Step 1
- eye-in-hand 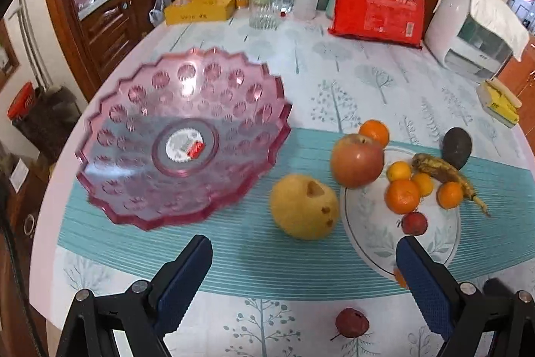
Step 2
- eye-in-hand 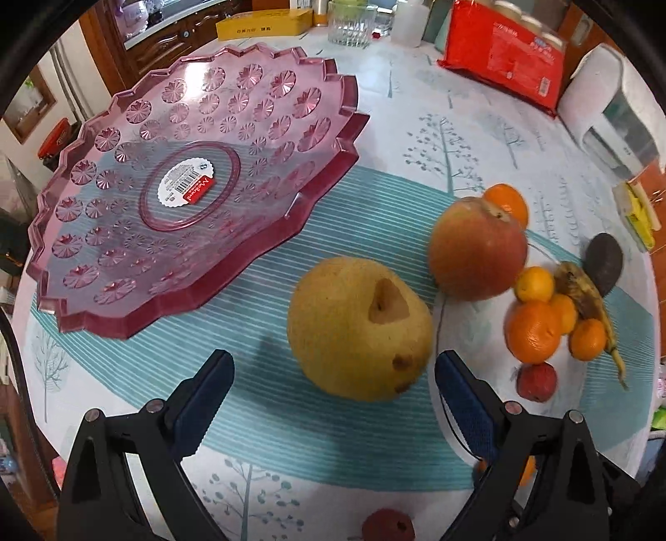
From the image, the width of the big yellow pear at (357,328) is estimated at 2.5in.
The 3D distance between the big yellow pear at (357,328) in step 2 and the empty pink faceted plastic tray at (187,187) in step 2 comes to 7.0in.
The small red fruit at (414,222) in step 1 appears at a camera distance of 10.2in.
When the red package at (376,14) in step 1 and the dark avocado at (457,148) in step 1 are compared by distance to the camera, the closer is the dark avocado.
